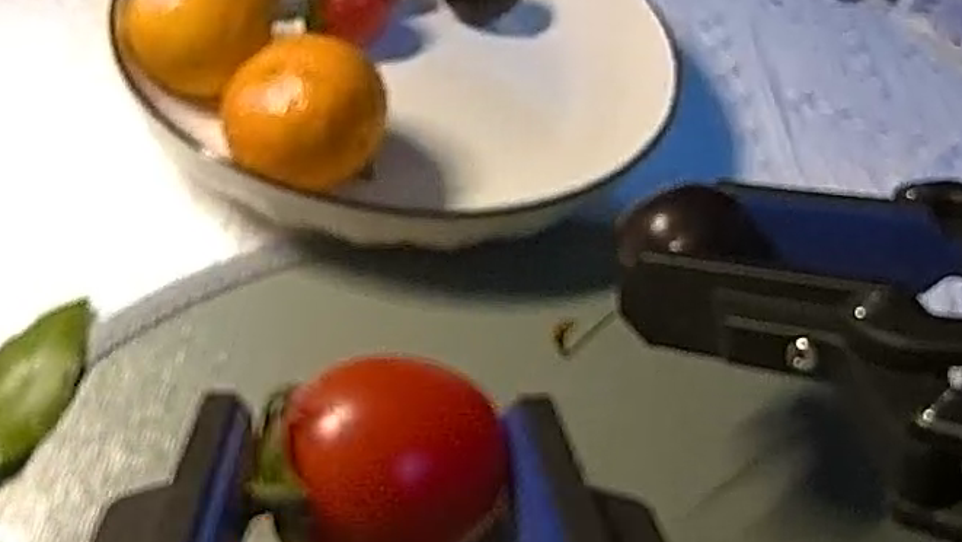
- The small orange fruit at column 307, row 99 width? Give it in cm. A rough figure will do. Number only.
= 4
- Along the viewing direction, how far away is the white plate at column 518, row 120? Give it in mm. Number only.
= 276
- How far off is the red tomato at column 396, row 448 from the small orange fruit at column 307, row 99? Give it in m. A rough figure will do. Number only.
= 0.13
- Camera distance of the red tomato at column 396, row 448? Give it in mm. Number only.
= 103
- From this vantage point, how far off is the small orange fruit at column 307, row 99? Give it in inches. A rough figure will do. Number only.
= 9
